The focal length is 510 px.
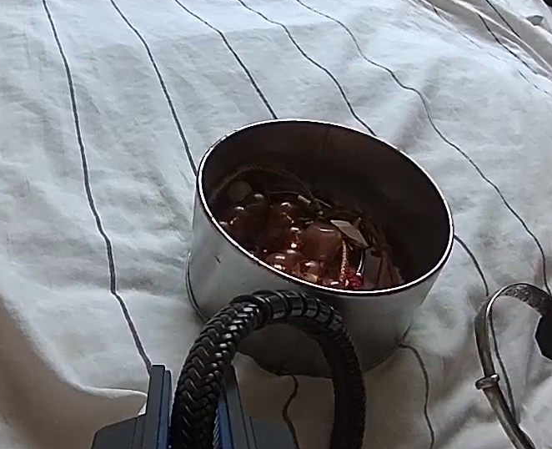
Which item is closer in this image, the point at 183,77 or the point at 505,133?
the point at 183,77

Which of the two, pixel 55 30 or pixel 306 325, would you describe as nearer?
pixel 306 325

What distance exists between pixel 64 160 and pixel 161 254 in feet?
0.21

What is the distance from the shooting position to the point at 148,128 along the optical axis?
0.25m

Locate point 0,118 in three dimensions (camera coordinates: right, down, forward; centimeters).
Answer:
(-12.5, -5.1, 21.0)

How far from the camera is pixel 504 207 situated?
0.870ft

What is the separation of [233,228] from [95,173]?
6.9cm

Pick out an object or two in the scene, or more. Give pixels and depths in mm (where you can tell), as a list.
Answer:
- tin (318,244): 209 mm
- black braided bracelet (270,369)

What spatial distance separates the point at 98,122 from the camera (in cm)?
24.0

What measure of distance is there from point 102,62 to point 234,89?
0.257ft

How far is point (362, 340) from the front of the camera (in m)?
0.17

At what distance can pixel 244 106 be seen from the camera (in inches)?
11.24

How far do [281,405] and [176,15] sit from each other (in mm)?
303

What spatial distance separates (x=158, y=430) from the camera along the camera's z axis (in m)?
0.09

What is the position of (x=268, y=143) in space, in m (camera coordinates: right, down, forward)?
(-0.003, -0.035, 0.220)

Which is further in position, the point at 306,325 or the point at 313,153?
the point at 313,153

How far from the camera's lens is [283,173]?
0.23 metres

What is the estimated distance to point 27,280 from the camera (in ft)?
0.51
